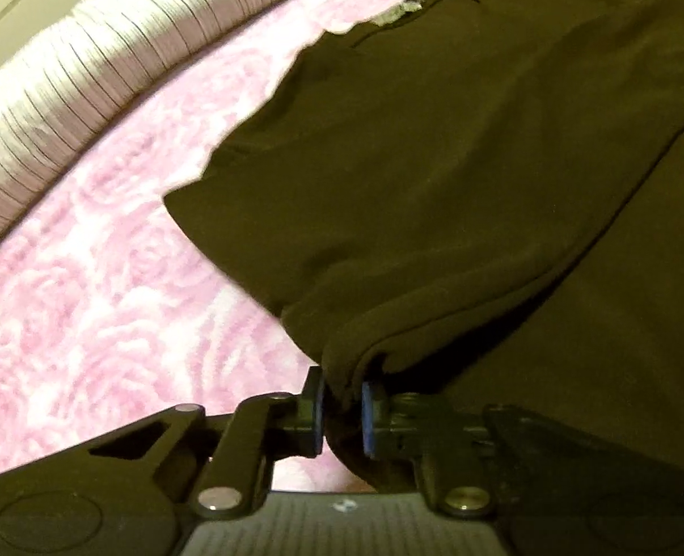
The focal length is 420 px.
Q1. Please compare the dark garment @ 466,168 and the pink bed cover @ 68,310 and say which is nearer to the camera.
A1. the dark garment

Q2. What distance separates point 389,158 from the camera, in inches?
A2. about 8 inches

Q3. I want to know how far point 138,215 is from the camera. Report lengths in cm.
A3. about 28 centimeters

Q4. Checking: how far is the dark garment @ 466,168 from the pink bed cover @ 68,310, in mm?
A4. about 275 millimeters

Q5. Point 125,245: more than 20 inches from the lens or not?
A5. no

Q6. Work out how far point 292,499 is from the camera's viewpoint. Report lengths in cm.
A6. about 6 centimeters

